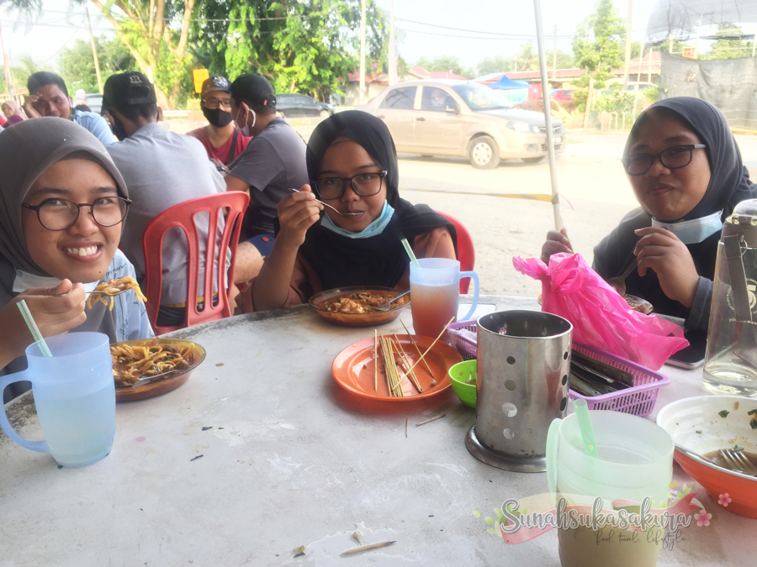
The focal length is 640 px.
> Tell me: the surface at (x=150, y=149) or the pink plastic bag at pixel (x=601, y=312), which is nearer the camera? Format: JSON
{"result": "pink plastic bag at pixel (x=601, y=312)"}
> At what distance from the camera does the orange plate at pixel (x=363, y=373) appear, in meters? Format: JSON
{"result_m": 0.933}
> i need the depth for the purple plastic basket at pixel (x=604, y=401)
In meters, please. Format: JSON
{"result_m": 0.749}
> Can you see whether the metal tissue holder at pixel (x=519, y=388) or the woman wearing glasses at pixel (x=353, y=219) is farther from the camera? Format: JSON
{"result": "woman wearing glasses"}
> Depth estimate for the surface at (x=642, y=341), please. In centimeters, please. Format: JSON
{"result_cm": 83.0}
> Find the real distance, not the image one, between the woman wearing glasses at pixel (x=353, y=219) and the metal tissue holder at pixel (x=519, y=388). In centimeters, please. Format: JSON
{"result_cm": 75.3}
